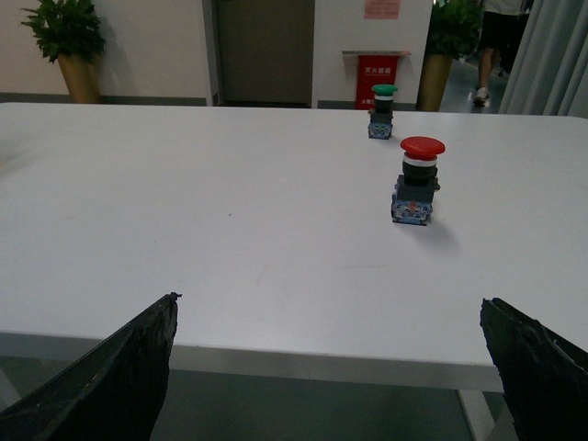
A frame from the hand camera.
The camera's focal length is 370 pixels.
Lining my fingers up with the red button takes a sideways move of 0.10 metres to the right.
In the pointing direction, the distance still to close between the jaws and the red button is 0.23 metres.
